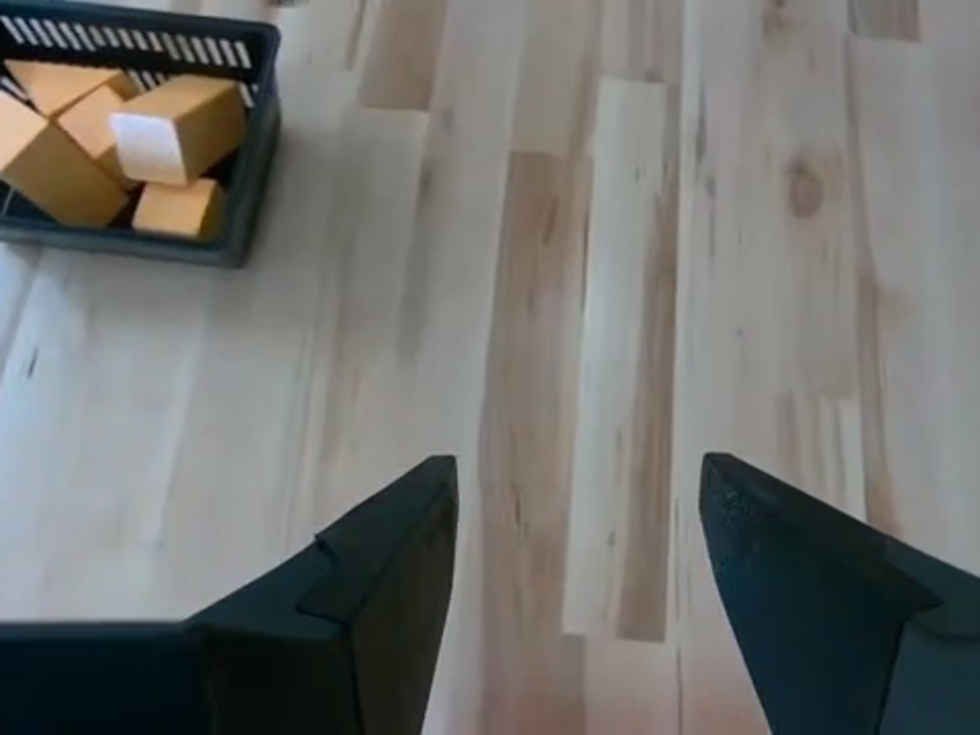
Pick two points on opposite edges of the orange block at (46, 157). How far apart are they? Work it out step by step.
Real span: about 3.1 cm
Edges: (22, 192), (65, 133)
Span in pixels = sqrt((65 - 22)^2 + (192 - 133)^2) = 73 px
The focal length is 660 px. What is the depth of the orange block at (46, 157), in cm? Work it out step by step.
Depth = focal length * real span / span in pixels = 660 * 3.1 / 73 = 28.0 cm
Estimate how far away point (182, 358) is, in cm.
31.1
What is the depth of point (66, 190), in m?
0.29
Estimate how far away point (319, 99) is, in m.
0.35
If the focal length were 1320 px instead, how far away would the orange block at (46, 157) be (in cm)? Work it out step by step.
Depth = focal length * real span / span in pixels = 1320 * 3.1 / 73 = 56.1 cm
